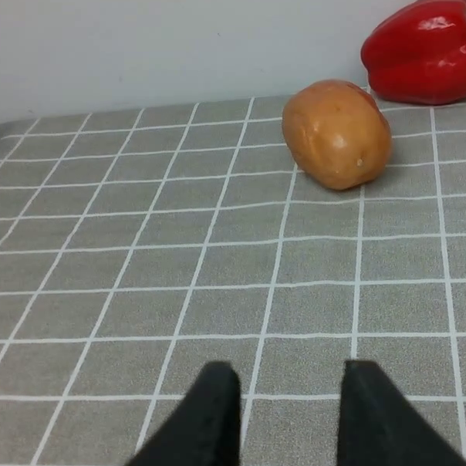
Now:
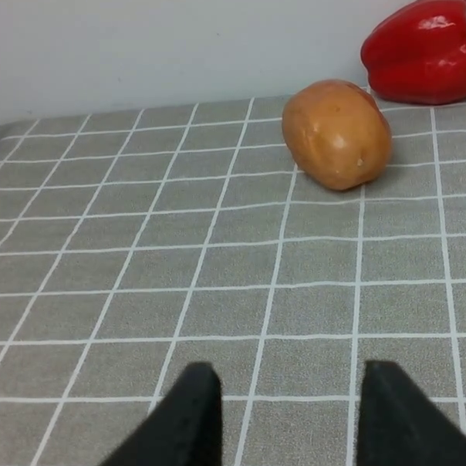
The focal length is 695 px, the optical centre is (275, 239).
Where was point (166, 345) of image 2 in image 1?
[166, 343]
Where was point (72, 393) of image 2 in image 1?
[72, 391]
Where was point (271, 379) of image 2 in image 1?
[270, 377]
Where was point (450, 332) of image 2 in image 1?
[449, 332]
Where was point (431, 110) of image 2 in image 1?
[431, 110]
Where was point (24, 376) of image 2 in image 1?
[24, 374]
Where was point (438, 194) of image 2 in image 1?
[438, 194]
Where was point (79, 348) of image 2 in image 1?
[80, 346]
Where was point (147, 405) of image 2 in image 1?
[148, 403]
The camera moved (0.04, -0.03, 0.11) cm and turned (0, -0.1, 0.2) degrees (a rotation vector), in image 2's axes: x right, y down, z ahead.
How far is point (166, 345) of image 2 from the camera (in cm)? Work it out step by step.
Same point in image 1: (166, 343)
Lens distortion: small
Corrected for the turn = (166, 343) rotated by (0, 0.1, -0.2) degrees = (168, 343)
Parallax in x = 168 - 166 = 2 px, too small to triangulate
Depth by eye ≈ 35.6 cm
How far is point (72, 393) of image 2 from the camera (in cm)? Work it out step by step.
Same point in image 1: (72, 391)
Lens distortion: small
Corrected for the turn = (72, 391) rotated by (0, 0.1, -0.2) degrees = (74, 392)
Parallax in x = 74 - 72 = 2 px, too small to triangulate
Depth by eye ≈ 34.0 cm
